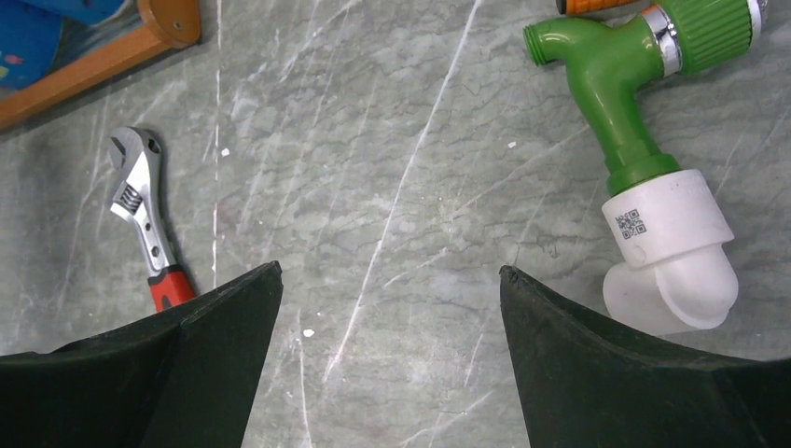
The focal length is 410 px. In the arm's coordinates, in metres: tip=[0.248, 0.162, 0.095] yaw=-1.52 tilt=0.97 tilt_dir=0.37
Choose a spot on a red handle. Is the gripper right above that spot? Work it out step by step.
Red handle: at (172, 288)
Spot straight below the gripper: (457, 259)
Error right in the image ≈ -0.210 m
Error up in the image ≈ -0.025 m
Image right, in the arm's axes = (cos(yaw), sin(yaw)) = (cos(-1.52), sin(-1.52)) = (0.051, -0.999)
Image up, in the arm's axes = (-sin(yaw), cos(yaw)) = (0.999, 0.051)
Move = error right * image right + error up * image up = -0.210 * (0.051, -0.999) + (-0.025) * (0.999, 0.051) = (-0.036, 0.209) m
New position = tip + move = (0.248, 0.162) + (-0.036, 0.209) = (0.212, 0.371) m
Length of the move = sqrt((-0.036)^2 + 0.209^2) = 0.212 m
Lined up (within 0.02 m)? 0.212 >= 0.02, so no
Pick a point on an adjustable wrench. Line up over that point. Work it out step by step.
Adjustable wrench: at (135, 149)
Spot straight below the gripper: (457, 259)
Error right in the image ≈ -0.246 m
Error up in the image ≈ 0.080 m
Image right, in the arm's axes = (cos(yaw), sin(yaw)) = (cos(-1.52), sin(-1.52)) = (0.051, -0.999)
Image up, in the arm's axes = (-sin(yaw), cos(yaw)) = (0.999, 0.051)
Move = error right * image right + error up * image up = -0.246 * (0.051, -0.999) + 0.080 * (0.999, 0.051) = (0.067, 0.250) m
New position = tip + move = (0.248, 0.162) + (0.067, 0.250) = (0.315, 0.412) m
Length of the move = sqrt(0.067^2 + 0.250^2) = 0.259 m
Lined up to begin with (within 0.02 m)? 0.259 >= 0.02, so no
